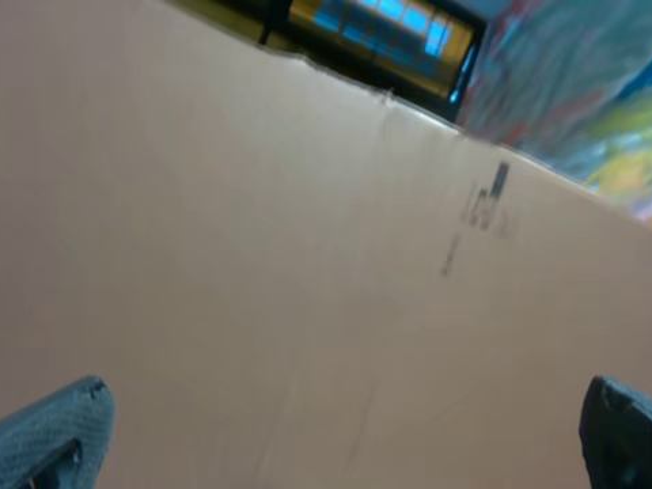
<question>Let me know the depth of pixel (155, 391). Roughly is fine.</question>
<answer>~68 cm</answer>
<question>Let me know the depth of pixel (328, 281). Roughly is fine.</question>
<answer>~73 cm</answer>
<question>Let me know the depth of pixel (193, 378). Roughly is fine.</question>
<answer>~69 cm</answer>
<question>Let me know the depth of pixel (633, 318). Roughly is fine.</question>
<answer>~85 cm</answer>
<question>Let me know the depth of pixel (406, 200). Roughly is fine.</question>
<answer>~75 cm</answer>
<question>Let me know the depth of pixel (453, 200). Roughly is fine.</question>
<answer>~77 cm</answer>
